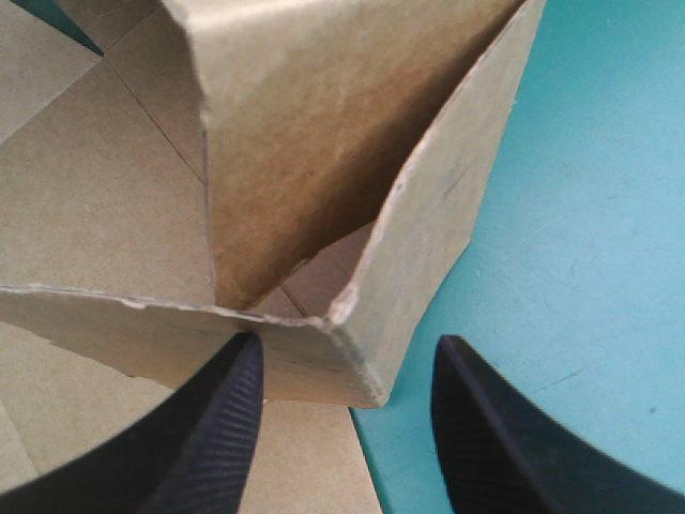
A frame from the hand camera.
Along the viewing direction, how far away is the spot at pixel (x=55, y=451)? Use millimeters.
310 millimeters.
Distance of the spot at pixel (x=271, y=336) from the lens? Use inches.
4.8 inches.
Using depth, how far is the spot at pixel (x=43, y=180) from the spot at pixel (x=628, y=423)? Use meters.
0.370 meters.
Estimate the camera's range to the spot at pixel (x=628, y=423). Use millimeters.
255 millimeters.
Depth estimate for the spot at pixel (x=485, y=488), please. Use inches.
3.3 inches.
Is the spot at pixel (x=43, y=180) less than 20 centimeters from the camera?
No.
